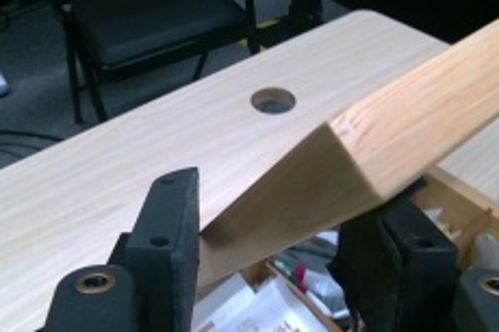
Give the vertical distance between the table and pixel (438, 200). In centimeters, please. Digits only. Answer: 6.0
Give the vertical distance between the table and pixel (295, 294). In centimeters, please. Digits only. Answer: 7.4
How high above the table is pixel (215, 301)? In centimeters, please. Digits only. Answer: 6.9
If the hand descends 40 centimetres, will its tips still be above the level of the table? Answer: No
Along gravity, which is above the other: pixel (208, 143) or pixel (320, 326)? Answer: pixel (320, 326)
